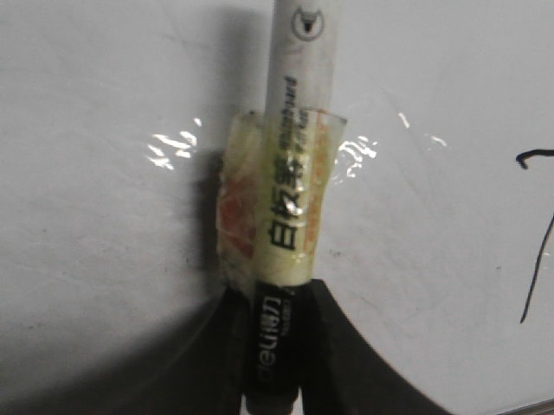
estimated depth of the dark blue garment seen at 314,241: can't see any dark blue garment
depth to the point at 173,87: 114 millimeters
taped marker position in the image: 289,200
